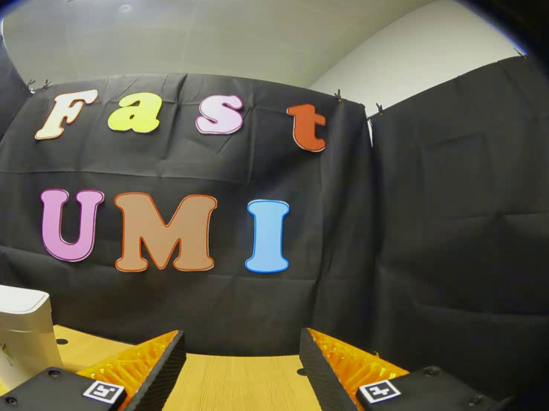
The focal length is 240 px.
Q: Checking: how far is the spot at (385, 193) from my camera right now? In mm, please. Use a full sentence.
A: In camera coordinates, the spot at (385, 193) has a depth of 1019 mm.
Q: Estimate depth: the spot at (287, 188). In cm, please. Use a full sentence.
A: The distance between the lens and the spot at (287, 188) is 93.6 cm.
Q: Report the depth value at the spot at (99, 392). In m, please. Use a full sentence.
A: The range from the camera to the spot at (99, 392) is 0.043 m.
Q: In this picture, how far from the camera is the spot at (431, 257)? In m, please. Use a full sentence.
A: The spot at (431, 257) is at a depth of 0.744 m.
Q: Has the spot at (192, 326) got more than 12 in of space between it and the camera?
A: yes
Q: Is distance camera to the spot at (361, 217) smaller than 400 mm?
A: no
